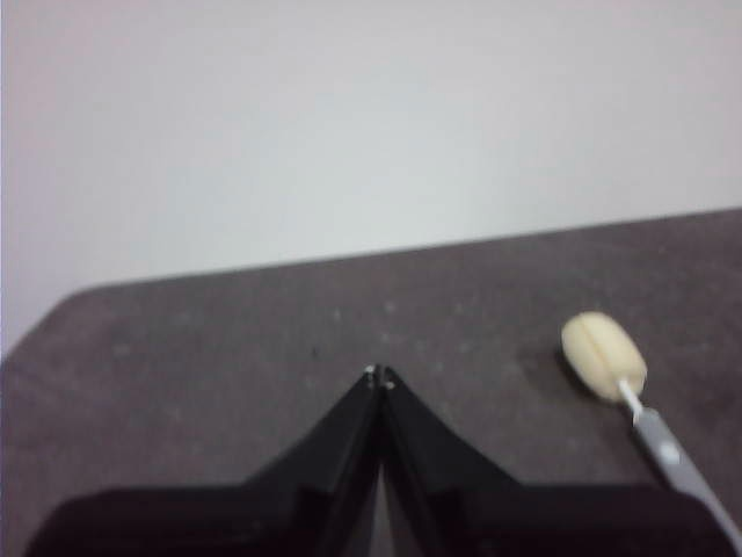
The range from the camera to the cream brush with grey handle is 0.434 m.
